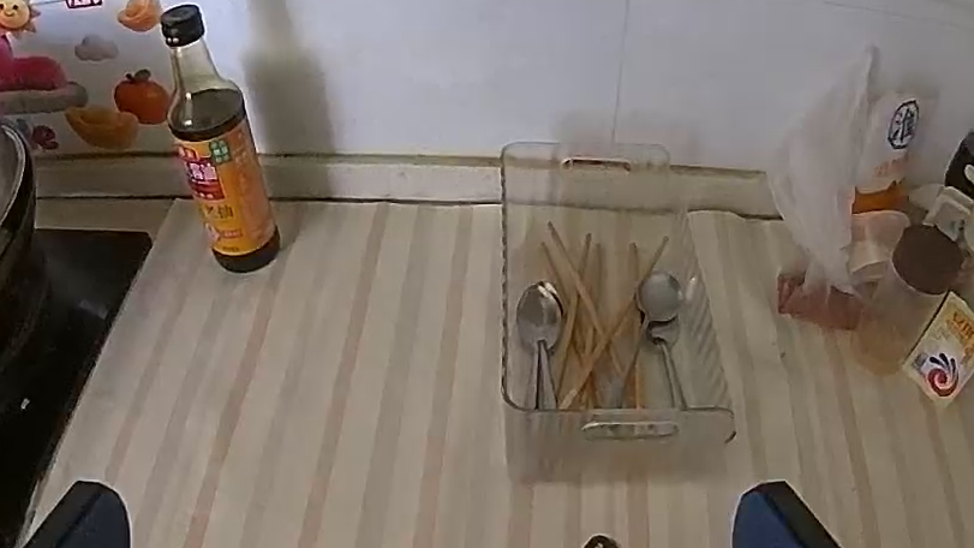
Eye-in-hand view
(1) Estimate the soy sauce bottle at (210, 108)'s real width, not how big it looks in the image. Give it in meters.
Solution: 0.06 meters or so.
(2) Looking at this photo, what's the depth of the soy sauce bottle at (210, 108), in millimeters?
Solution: Somewhere near 543 millimeters.
